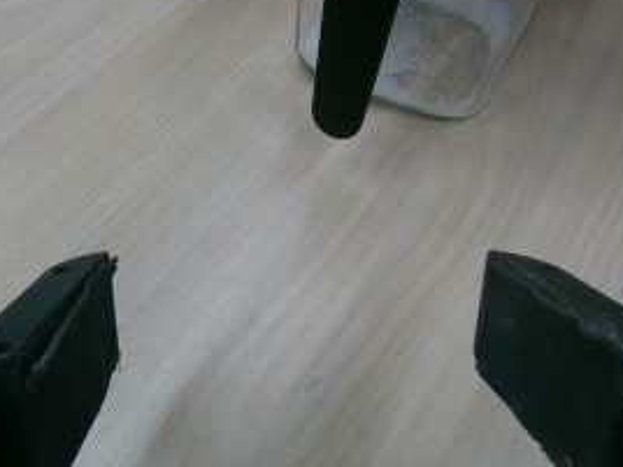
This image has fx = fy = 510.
point <321, 407> distance to camera - 127 mm
point <510, 131> observed depth - 181 mm
which farther point <238, 233> vs point <512, 142> - Point <512, 142>
distance camera to point <152, 289> - 140 mm
